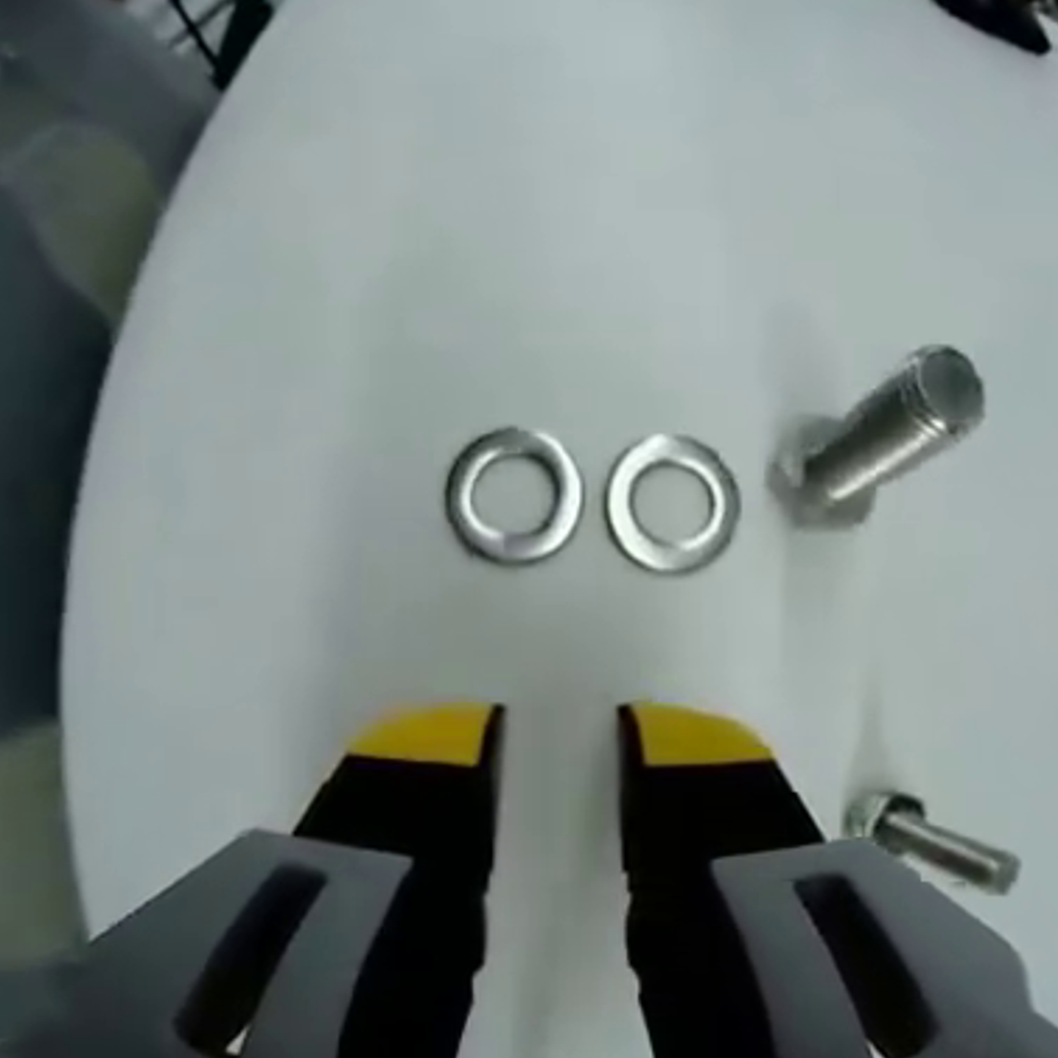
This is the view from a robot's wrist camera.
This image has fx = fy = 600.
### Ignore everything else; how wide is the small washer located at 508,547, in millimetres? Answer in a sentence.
The true width of the small washer located at 508,547 is 35mm.

